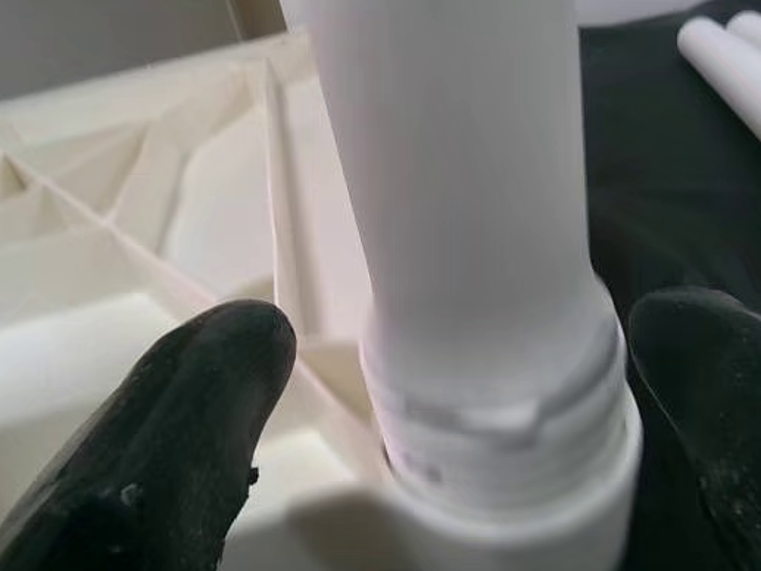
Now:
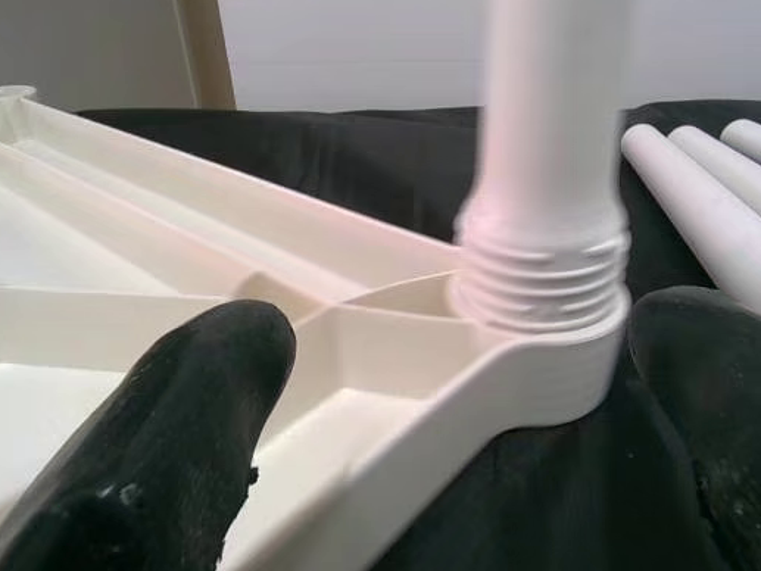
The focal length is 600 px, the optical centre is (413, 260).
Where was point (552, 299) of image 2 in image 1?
moved
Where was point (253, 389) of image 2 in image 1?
on the gripper
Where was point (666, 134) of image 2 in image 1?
[724, 26]
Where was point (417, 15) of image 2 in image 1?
out of view
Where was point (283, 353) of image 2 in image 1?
on the gripper
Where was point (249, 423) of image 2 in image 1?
on the gripper
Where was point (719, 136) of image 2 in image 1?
out of view
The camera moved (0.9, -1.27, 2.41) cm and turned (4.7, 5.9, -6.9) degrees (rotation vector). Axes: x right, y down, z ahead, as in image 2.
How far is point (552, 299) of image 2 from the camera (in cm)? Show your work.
Match in image 1: it moved, so can't triangulate
Estimated depth ~ 17.2 cm
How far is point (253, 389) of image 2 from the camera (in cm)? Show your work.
Match in image 1: it moves with the camera, so can't triangulate
Estimated depth ~ 8.2 cm
